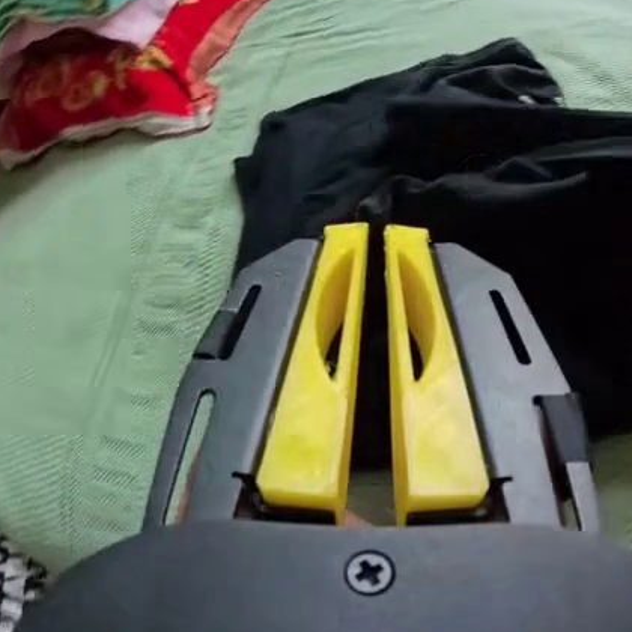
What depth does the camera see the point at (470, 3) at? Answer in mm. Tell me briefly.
Approximately 582 mm.
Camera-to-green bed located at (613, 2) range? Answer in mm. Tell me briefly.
512 mm, roughly.
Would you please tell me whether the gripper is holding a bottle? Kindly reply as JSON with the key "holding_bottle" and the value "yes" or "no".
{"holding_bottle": "no"}
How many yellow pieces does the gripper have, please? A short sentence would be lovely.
The gripper has two yellow pieces.
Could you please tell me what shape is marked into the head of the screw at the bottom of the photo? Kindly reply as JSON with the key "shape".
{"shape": "cross"}
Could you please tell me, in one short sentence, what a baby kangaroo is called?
A baby kangaroo is called a joey.
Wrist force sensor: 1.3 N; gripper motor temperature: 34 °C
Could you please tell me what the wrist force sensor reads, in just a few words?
It reads 1.3 N.
